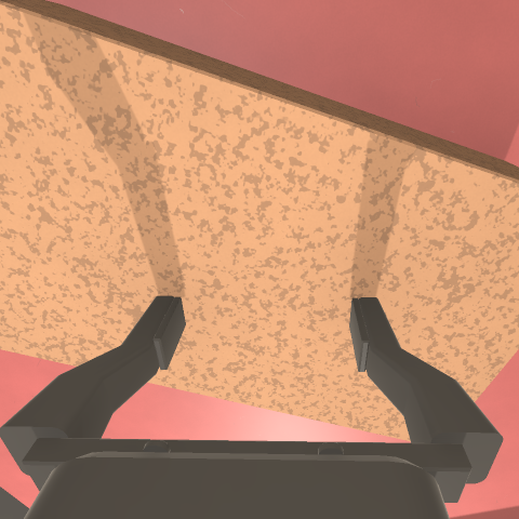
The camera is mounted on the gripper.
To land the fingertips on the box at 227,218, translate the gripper 1.2 cm to the left, 3.3 cm up and 0.5 cm forward.
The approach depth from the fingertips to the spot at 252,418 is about 8.0 cm.
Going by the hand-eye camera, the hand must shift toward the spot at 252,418 down.
